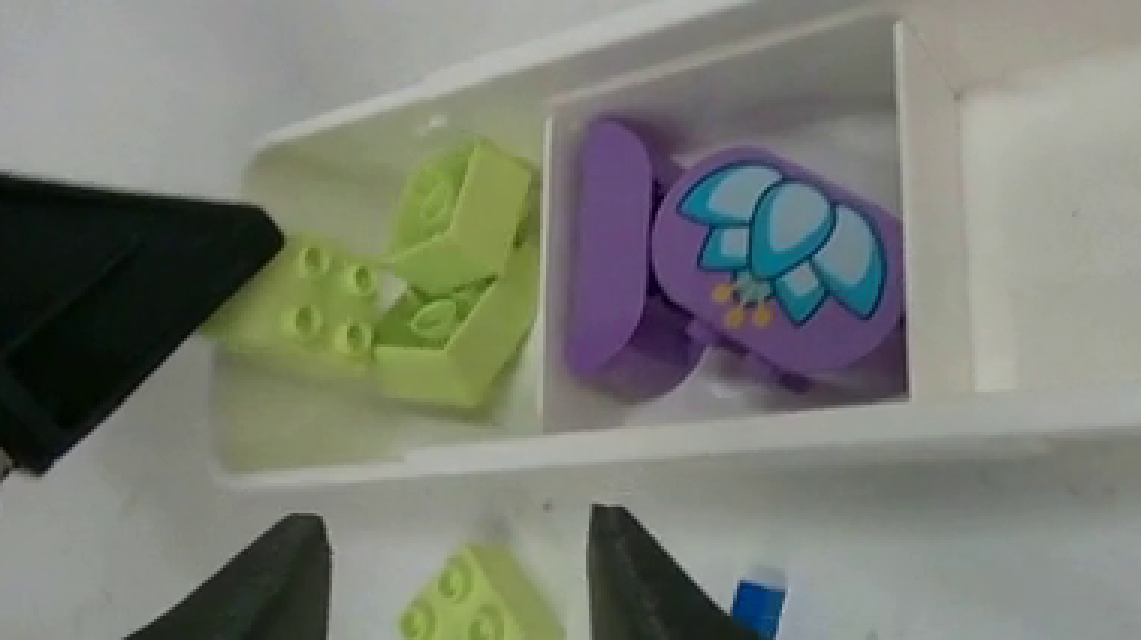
Determine whether the chunky purple block @ (783, 261) is narrower than 21 mm.
no

Camera distance of the yellow-green brick @ (481, 629)?
It's about 301 mm away.

